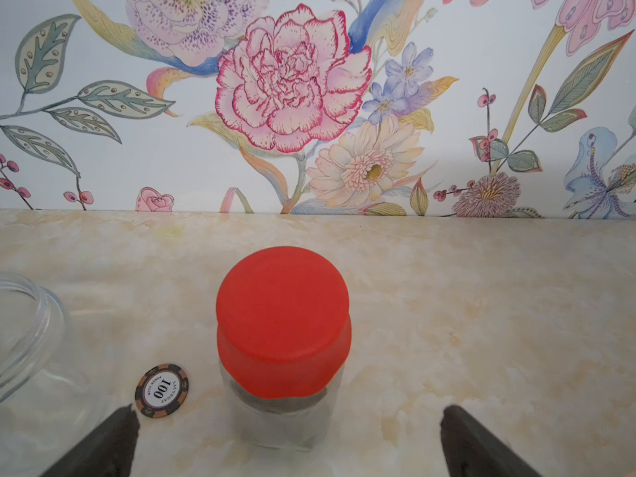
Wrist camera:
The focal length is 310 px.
Input: Which way would a fan aimed from the red-capped jar at the poker chip at column 162, row 391 push the air, right or left as seen by the camera?
Output: left
Input: A curtain drawn sideways across the camera's view hides the red-capped jar sooner than the poker chip at column 162, row 391. Was it drawn from the right or left?
Output: right
